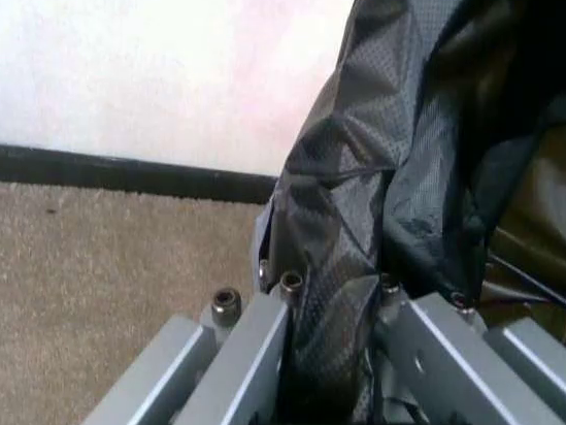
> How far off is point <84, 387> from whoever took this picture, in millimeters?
about 381 mm
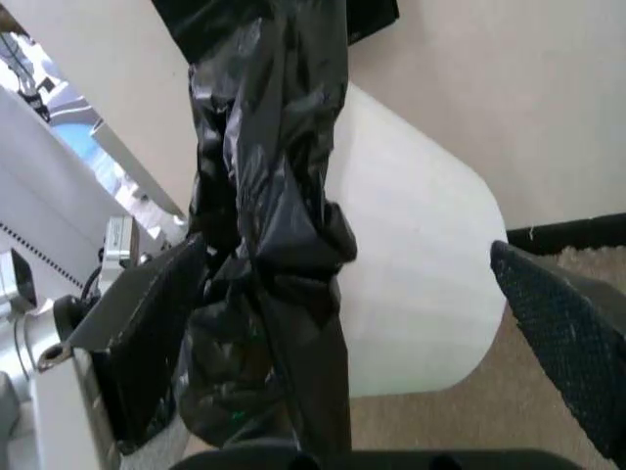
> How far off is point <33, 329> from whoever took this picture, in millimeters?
about 289 mm
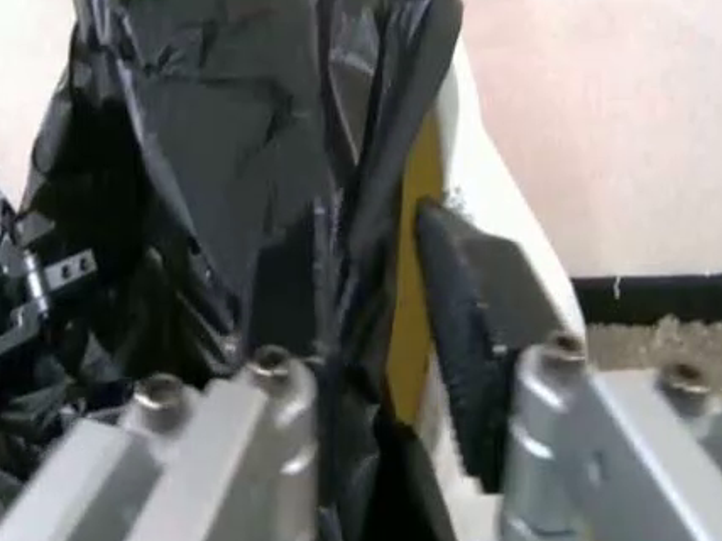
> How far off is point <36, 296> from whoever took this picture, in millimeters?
about 251 mm
